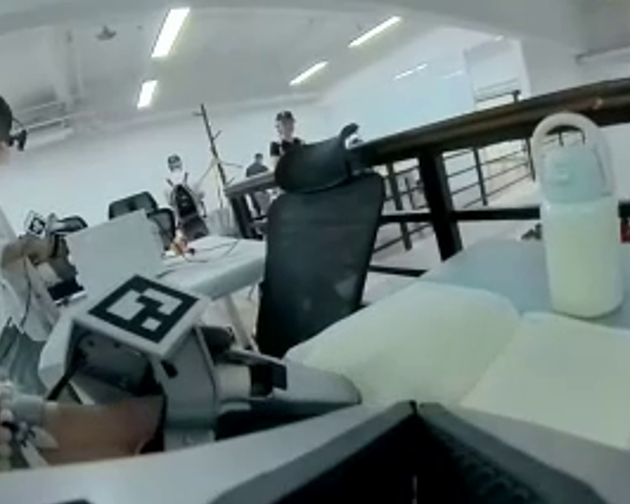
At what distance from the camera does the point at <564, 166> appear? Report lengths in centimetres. 27.5 cm
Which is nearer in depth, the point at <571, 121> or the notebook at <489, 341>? The point at <571, 121>
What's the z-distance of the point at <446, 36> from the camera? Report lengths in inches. 170.6 in
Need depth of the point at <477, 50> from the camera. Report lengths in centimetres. 423.0 cm
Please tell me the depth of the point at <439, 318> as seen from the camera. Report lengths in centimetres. 43.1 cm
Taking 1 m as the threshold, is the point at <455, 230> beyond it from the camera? No
